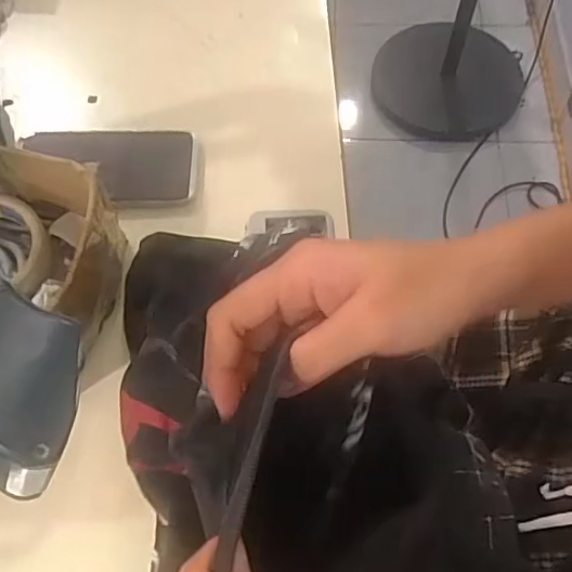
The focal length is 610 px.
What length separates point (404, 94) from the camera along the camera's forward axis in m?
1.446

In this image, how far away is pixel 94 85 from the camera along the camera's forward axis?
1.951ft

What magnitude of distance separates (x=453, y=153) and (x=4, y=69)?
3.727 feet

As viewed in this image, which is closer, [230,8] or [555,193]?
[230,8]

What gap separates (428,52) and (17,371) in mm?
1444

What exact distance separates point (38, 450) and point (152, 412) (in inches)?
7.75

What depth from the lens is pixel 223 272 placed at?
0.491 meters

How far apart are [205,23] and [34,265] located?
324 millimetres

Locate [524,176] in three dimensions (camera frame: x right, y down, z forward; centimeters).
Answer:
(55.6, -25.6, 142.2)

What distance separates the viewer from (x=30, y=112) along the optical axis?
58.8 cm

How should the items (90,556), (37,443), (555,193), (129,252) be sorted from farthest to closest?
1. (555,193)
2. (129,252)
3. (90,556)
4. (37,443)

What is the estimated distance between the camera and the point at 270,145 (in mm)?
577

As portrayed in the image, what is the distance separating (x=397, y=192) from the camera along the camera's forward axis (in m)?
1.521

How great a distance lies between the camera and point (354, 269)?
25.3cm

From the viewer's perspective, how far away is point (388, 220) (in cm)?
154.1

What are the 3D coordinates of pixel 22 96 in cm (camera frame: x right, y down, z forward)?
(-25.5, -18.3, 59.0)

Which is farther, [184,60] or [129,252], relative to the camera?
[184,60]

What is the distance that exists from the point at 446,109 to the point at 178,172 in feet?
3.619

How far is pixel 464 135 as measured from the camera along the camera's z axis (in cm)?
149.1

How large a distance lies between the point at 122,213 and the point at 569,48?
4.078 ft

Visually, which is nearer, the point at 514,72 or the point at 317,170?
the point at 317,170

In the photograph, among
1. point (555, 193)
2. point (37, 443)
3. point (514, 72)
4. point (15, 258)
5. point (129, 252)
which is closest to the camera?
point (37, 443)

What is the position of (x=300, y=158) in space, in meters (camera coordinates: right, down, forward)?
(0.014, -0.120, 0.576)
